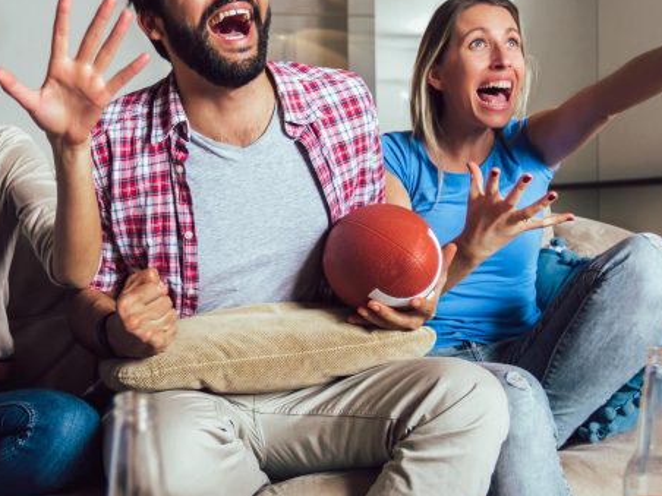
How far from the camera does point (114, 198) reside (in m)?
1.64

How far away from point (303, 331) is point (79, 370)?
592mm

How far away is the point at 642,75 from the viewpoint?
79.9 inches

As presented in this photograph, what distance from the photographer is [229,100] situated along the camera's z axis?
1.75 meters

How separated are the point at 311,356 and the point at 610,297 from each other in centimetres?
63

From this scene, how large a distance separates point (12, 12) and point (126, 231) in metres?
4.89

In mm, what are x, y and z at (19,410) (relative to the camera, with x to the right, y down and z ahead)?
(-565, 297, 1404)

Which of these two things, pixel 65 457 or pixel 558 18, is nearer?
pixel 65 457

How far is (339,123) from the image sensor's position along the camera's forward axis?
180 cm

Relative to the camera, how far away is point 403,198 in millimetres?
1927

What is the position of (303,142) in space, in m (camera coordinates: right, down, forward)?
(-0.06, -0.23, 1.74)

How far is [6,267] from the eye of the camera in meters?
1.76

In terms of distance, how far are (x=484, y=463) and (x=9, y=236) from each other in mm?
1123

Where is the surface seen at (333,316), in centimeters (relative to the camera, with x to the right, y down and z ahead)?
(0, 13, 151)

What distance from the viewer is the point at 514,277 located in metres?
2.02

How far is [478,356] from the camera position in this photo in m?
1.89

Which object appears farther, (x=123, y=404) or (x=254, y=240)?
(x=254, y=240)

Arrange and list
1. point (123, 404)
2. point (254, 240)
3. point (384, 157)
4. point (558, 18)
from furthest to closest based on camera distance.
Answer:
1. point (558, 18)
2. point (384, 157)
3. point (254, 240)
4. point (123, 404)

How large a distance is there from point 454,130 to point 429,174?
0.49ft

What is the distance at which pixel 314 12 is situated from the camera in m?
7.12

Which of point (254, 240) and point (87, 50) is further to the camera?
point (254, 240)

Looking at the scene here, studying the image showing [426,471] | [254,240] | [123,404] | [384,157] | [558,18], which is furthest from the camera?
[558,18]

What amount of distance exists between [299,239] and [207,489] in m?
0.59
